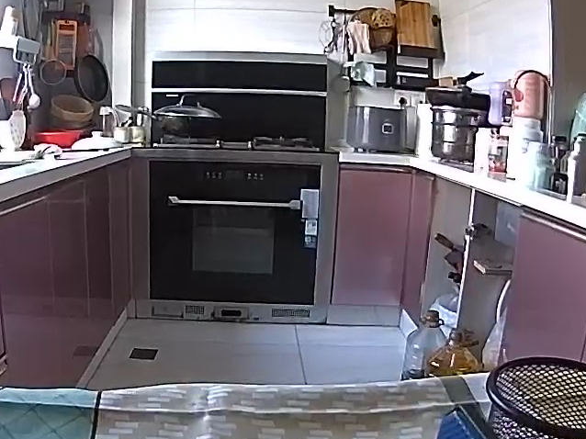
what is distance of the oven at (239,225) to the camera
[metres] Answer in a sentence. The distance from the camera to the oven at (239,225) comes out to 2.49 meters.
how wide is the oven at (239,225), more than 2 meters? Yes or no? No
